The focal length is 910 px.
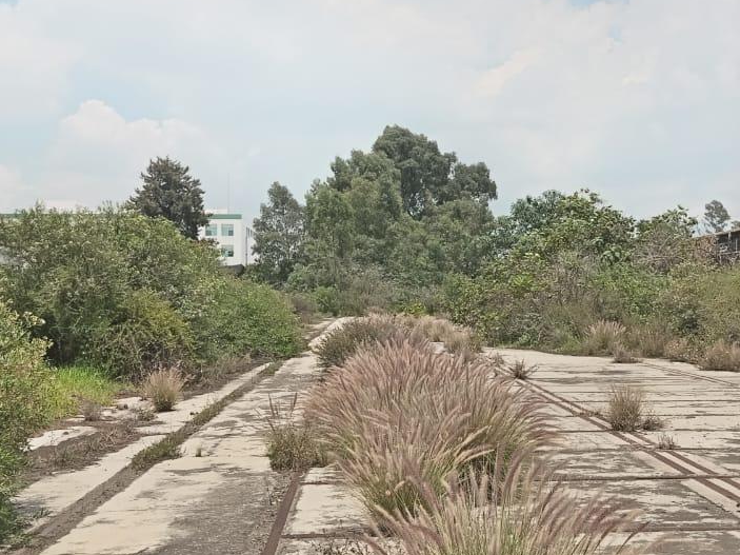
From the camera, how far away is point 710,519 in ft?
19.1

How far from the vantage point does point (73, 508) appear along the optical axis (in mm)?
6707

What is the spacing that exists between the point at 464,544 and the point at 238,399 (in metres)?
10.9

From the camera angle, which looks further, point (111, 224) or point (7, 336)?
point (111, 224)

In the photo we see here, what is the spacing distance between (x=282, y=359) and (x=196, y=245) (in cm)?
443

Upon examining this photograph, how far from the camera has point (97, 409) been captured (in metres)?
11.7

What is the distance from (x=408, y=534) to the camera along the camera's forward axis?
341 centimetres

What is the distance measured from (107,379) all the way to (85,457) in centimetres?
626

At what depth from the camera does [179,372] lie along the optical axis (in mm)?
14696

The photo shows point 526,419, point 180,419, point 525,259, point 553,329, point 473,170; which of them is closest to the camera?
point 526,419

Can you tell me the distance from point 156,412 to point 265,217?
64.0m

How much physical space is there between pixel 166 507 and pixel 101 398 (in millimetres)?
6578

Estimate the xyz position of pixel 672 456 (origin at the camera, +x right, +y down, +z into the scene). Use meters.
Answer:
(2.83, 1.68, 8.30)

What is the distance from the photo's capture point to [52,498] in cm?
706

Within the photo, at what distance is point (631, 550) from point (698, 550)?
6.34 feet

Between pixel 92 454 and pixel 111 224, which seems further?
pixel 111 224

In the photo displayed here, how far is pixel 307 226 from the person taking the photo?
6512cm

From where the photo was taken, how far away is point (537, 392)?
13.9 meters

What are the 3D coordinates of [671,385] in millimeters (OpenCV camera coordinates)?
(5074, 1829, 14967)

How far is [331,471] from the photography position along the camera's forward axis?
780cm

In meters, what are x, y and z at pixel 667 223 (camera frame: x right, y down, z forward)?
(10.73, -1.93, 32.07)

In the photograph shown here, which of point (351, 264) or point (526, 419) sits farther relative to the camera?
point (351, 264)

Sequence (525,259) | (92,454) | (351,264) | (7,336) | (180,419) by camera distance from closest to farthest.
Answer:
1. (7,336)
2. (92,454)
3. (180,419)
4. (525,259)
5. (351,264)
